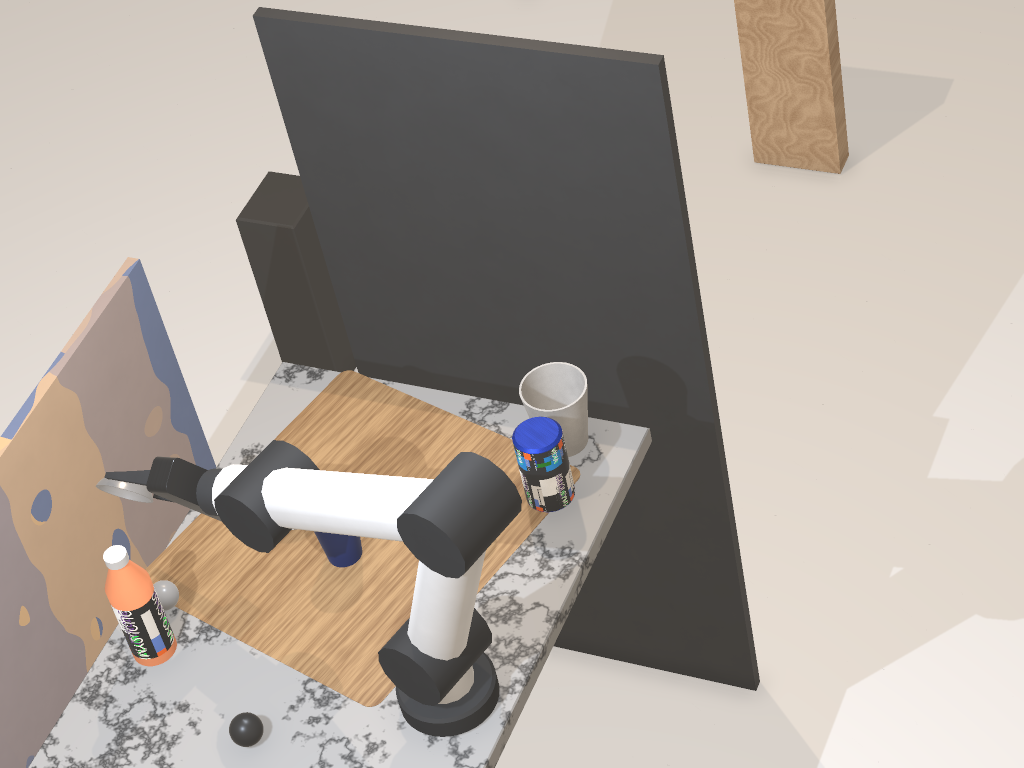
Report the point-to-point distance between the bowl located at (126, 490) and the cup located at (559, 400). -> 59 cm
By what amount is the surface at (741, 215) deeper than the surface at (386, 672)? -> 183 cm
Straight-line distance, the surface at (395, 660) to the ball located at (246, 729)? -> 22 cm
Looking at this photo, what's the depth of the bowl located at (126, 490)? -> 328 cm
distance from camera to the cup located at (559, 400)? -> 333 cm
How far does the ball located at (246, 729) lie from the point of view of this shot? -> 303 cm
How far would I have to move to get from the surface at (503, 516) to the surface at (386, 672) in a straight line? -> 38 cm
